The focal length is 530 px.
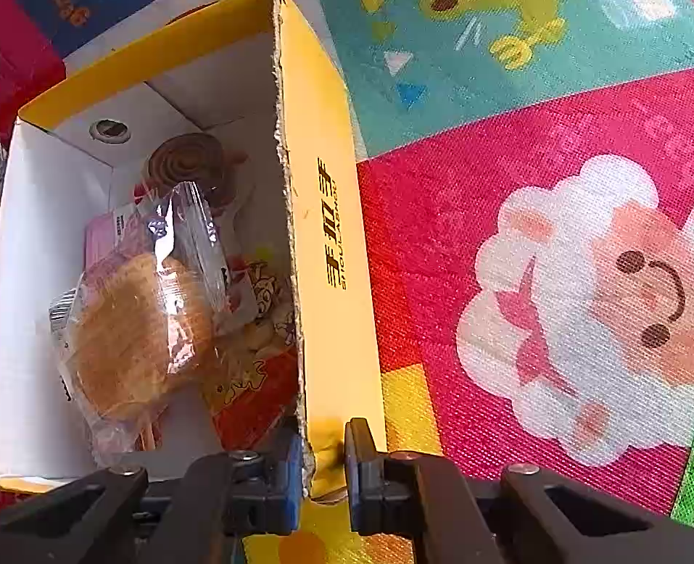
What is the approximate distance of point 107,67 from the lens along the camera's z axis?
190mm

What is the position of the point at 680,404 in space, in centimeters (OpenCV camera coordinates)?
(13.4, 4.7, 18.1)

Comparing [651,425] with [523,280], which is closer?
[651,425]

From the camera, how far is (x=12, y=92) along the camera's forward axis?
364 mm

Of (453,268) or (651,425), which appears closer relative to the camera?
(651,425)

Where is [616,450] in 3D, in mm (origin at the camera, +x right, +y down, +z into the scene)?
(107, 65, 186)

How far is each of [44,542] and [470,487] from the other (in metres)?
0.069

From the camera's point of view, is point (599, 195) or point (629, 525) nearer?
point (629, 525)

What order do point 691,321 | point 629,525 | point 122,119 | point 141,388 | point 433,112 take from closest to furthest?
point 629,525, point 141,388, point 691,321, point 122,119, point 433,112

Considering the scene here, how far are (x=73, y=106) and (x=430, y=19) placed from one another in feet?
0.605

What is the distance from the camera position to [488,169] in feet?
0.761

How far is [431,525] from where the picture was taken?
7.1cm

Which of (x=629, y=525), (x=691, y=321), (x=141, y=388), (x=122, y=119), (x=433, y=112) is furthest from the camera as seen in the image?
(x=433, y=112)

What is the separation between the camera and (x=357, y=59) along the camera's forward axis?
27.1cm

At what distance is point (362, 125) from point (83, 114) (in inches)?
5.24

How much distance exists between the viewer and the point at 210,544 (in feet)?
0.209

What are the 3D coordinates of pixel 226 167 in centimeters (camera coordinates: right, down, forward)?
(-4.9, -4.7, 21.4)

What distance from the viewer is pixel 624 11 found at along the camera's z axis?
0.751ft

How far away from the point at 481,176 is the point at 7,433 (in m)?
0.227

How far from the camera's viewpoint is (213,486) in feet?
0.263

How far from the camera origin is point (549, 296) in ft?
0.690

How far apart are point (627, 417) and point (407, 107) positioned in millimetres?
173

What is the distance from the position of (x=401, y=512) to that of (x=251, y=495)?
2.8 cm
